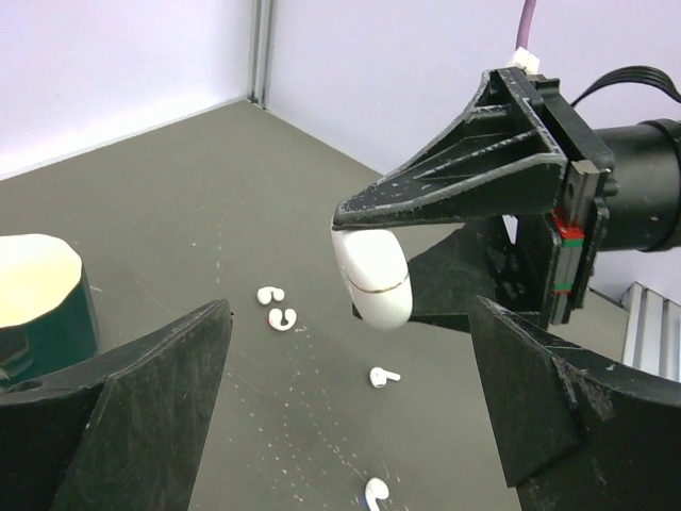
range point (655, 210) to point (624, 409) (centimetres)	13.7
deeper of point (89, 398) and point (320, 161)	point (320, 161)
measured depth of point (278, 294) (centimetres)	44.3
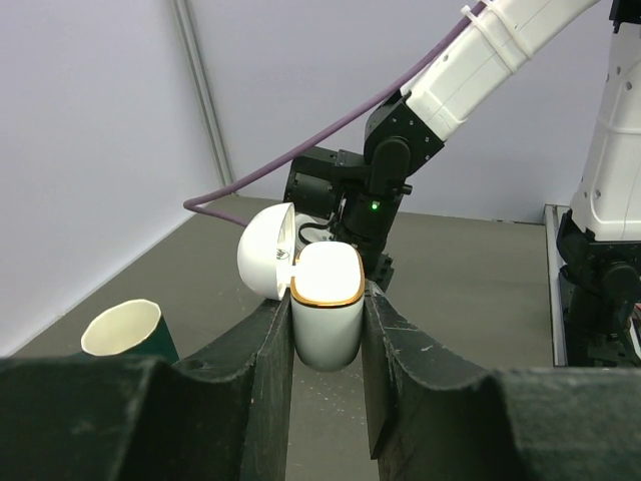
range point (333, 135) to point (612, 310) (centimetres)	58.1
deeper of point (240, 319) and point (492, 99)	point (492, 99)
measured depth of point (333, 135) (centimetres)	82.6
